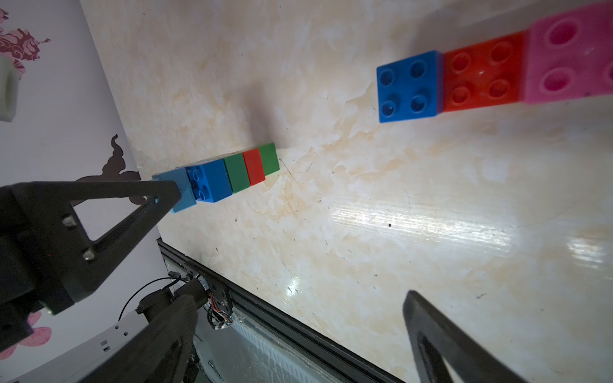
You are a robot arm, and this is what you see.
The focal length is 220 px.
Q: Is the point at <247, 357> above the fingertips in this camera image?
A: No.
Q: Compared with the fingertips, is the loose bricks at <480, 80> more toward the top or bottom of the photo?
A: Top.
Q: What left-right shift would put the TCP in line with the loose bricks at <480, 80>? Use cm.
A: 9.8 centimetres right.
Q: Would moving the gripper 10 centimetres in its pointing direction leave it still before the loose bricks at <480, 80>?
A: No.
